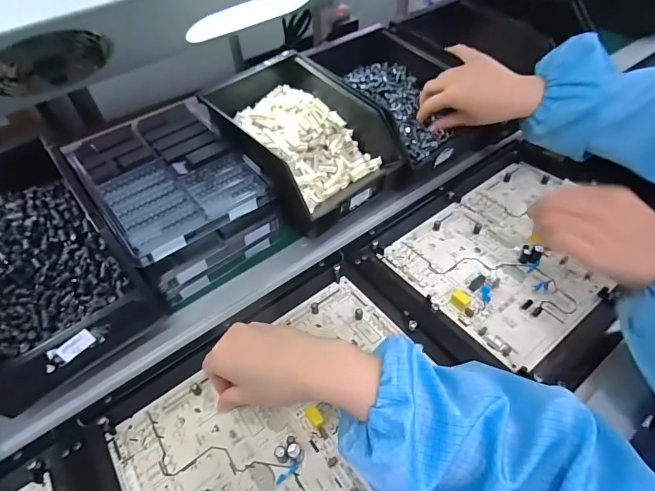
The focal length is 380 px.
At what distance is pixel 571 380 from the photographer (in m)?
0.35

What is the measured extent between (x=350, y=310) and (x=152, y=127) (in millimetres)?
345

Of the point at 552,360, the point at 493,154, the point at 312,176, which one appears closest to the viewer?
the point at 552,360

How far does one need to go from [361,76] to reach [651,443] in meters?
0.52

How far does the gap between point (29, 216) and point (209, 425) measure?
0.997 feet

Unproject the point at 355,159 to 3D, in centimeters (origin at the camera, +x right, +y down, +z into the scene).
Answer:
(3.7, -11.6, 51.2)

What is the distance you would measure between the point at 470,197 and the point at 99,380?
0.50m

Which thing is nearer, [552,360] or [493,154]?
[552,360]

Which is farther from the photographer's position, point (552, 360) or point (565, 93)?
point (565, 93)

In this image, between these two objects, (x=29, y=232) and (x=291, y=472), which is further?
(x=29, y=232)

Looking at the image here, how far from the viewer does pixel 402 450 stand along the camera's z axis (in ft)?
0.79

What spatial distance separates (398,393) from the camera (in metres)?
0.26

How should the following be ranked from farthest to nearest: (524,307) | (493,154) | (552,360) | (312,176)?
(493,154), (312,176), (524,307), (552,360)

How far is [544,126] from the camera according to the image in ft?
1.49

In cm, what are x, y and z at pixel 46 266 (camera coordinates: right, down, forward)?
(-30.7, 2.3, 40.0)

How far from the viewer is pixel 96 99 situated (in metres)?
1.40

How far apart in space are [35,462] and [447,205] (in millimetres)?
529

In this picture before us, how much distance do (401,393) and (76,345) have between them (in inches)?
11.64

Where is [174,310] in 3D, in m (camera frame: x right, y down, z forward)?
(-0.174, 0.073, 0.419)

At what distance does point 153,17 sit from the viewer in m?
0.64

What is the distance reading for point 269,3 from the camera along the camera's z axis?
0.46m

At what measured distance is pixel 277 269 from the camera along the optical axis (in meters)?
0.46

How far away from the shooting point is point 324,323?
414 millimetres
